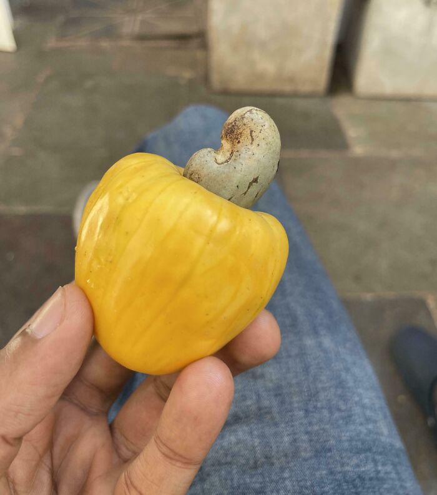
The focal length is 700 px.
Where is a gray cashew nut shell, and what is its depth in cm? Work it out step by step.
Position in the image: (240, 158)
Opposite edges: (212, 191), (271, 118)
Span in the image = √((271 - 212)² + (191 - 118)²) = 94 px
True span ≈ 2.8 cm
Depth = focal length × true span / span in the image = 700 × 2.8 / 94 = 20.9 cm
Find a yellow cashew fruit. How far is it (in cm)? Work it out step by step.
Position in the image: (171, 265)
Opposite edges: (100, 183), (235, 334)
Span in the image = √((235 - 100)² + (334 - 183)²) = 203 px
True span ≈ 5.9 cm
Depth = focal length × true span / span in the image = 700 × 5.9 / 203 = 20.3 cm
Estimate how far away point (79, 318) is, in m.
0.208
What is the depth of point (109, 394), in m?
0.260
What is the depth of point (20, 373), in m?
0.204
